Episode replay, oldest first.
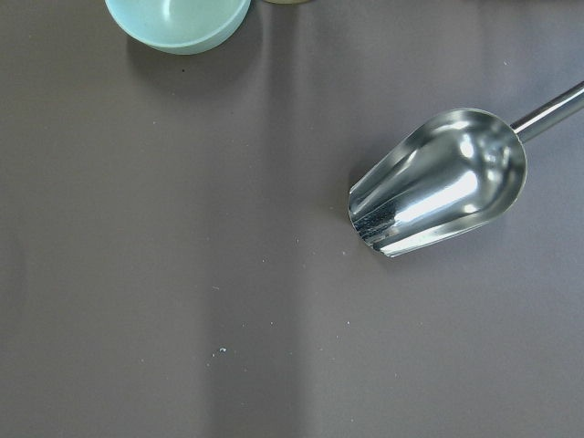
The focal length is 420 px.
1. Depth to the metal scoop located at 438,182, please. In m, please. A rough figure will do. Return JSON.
{"result_m": 0.36}
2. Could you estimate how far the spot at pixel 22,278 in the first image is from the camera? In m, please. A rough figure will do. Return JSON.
{"result_m": 0.42}
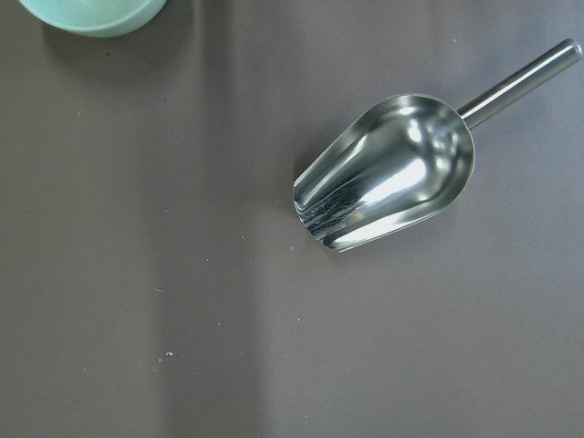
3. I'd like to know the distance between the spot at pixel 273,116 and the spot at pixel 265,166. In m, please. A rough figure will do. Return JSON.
{"result_m": 0.04}
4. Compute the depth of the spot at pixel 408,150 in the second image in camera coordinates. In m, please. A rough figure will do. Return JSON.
{"result_m": 0.34}
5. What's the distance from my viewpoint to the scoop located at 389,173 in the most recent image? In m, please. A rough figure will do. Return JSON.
{"result_m": 0.34}
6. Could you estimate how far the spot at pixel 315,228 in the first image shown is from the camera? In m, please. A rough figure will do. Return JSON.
{"result_m": 0.39}
